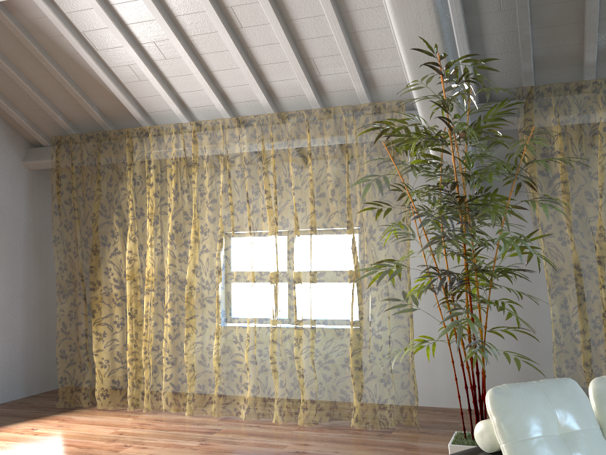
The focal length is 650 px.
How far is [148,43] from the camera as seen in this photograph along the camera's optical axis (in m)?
5.14

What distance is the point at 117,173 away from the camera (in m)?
16.1

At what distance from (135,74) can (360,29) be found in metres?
2.04

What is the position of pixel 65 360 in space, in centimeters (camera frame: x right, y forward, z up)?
(-584, 1607, -326)

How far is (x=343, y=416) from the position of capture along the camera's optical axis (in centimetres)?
1218

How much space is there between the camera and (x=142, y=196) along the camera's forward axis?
1583 cm

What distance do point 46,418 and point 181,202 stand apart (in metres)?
9.83

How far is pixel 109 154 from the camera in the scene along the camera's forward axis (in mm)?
15807

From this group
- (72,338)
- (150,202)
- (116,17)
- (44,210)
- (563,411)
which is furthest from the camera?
(150,202)

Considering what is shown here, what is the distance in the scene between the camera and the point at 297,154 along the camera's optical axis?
45.0ft

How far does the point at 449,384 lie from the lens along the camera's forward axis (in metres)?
5.70

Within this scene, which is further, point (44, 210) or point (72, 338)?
point (72, 338)

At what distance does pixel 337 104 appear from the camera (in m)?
5.47

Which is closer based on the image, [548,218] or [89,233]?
[548,218]

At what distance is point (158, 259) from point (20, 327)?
28.5 feet

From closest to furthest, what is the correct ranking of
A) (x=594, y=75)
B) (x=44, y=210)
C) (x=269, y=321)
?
(x=594, y=75) → (x=44, y=210) → (x=269, y=321)

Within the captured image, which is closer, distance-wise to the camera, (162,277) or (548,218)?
(548,218)

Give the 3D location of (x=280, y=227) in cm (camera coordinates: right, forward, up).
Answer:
(-48, 1391, 0)

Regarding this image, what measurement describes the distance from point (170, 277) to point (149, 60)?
10.2m

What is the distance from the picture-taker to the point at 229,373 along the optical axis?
1408 cm

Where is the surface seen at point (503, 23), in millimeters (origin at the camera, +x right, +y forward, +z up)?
(1394, 4428, 1420)

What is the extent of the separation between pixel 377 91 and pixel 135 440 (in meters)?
3.29

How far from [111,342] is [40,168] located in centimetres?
977
